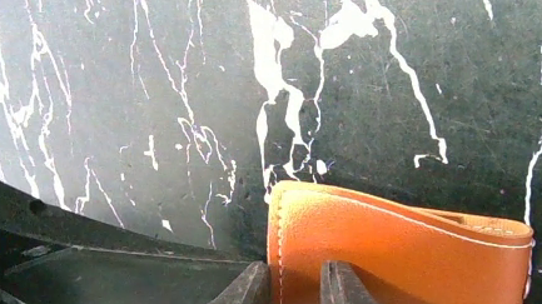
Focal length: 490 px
To line up with the wallet at 448,272, the gripper must shift right.
